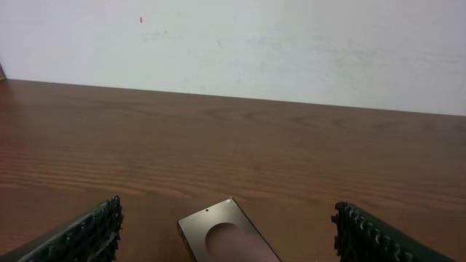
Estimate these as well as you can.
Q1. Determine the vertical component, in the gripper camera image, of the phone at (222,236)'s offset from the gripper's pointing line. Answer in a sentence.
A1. Aligning the fingers with the phone at (222,236), as seen in the wrist camera, takes a vertical move of 155 mm down.

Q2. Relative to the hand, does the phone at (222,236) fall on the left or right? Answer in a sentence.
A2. Measured against the claw, the phone at (222,236) lies left.

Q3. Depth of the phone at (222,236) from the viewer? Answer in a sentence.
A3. The phone at (222,236) sits 270 mm from the camera.

